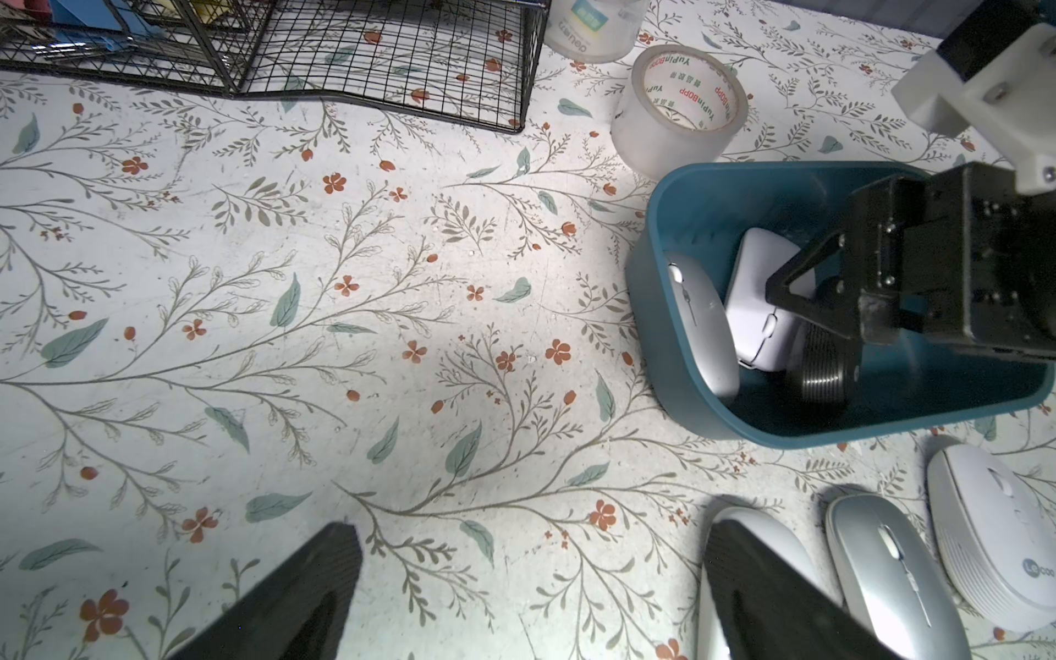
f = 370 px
Is the tape roll near (x=687, y=104) more than 20 cm in width? True or false? -> false
What is the distance between the camera and the mouse near (x=702, y=314)? Give it in centimetres. Roughly is fine. Number only. -> 22
